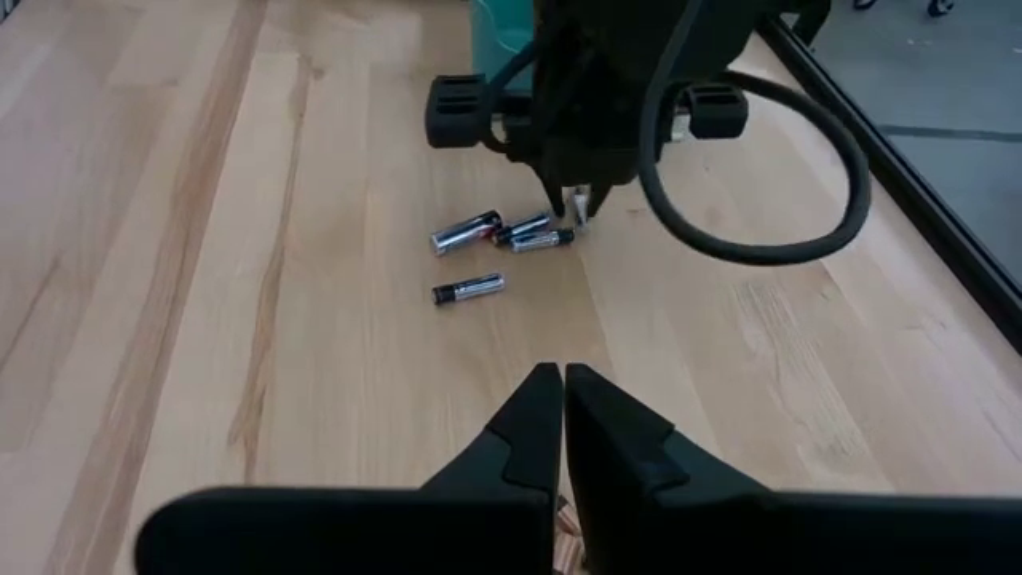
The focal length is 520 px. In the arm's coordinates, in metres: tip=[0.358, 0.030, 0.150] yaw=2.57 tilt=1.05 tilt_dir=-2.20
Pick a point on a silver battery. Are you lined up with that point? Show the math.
Silver battery: pixel (551, 238)
Spot straight below the gripper: (502, 555)
Gap right in the picture ≈ 0.028 m
Gap up in the picture ≈ 0.191 m
Picture right, in the arm's axes = (cos(yaw), sin(yaw)) = (cos(2.57), sin(2.57)) = (-0.841, 0.541)
Picture up, in the arm's axes = (-sin(yaw), cos(yaw)) = (-0.541, -0.841)
Move = gap right × picture right + gap up × picture up = 0.028 × (-0.841, 0.541) + 0.191 × (-0.541, -0.841) = (-0.127, -0.145) m
Target = tip + move = (0.358, 0.030) + (-0.127, -0.145) = (0.231, -0.115) m
Length of the move = √((-0.127)² + (-0.145)²) = 0.193 m
Lined up (within 0.02 m)? 0.193 ≥ 0.02, so no
